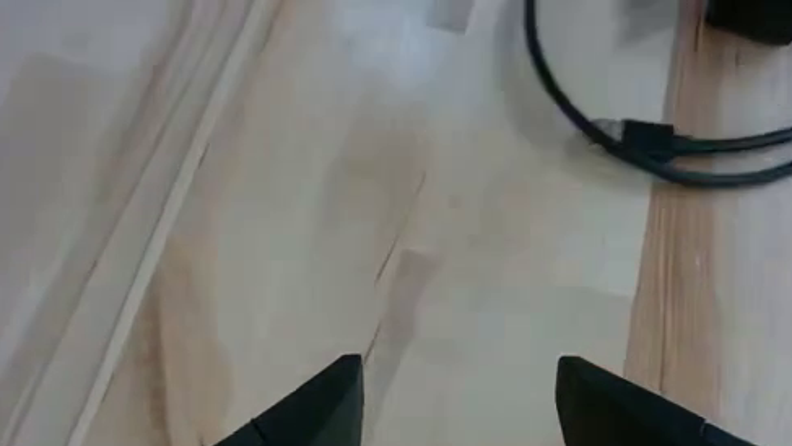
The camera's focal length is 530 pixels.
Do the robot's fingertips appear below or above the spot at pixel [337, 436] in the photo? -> above
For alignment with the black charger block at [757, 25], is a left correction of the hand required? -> no
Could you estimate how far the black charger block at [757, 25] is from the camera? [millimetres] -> approx. 235 mm
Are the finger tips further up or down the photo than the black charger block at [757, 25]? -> down
